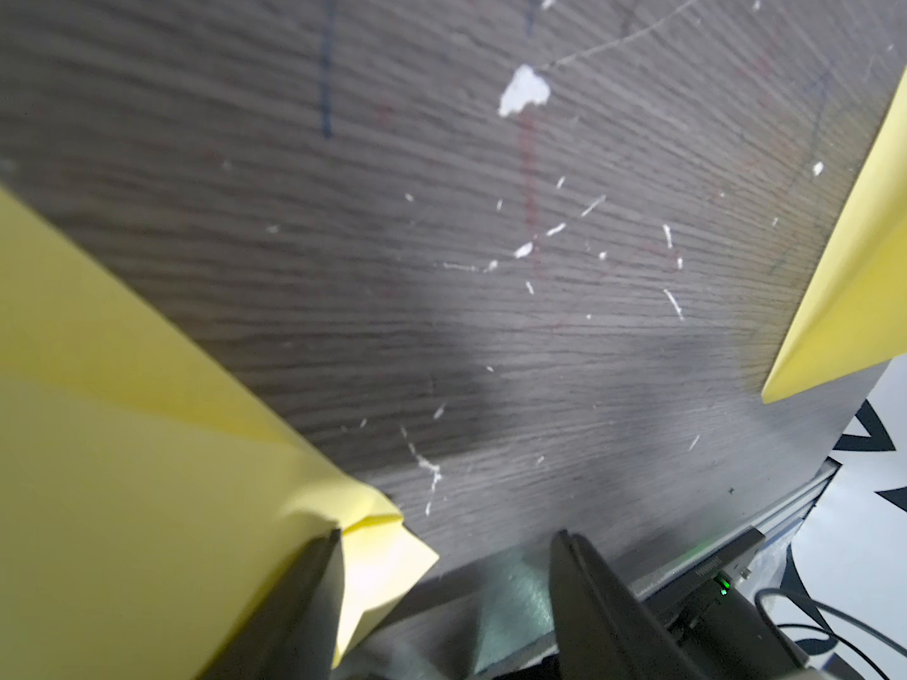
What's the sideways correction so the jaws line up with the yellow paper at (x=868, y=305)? Roughly 200 mm right.
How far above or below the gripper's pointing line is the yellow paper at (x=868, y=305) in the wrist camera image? 7 mm up in the wrist view.
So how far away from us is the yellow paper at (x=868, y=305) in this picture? 195 mm, roughly.
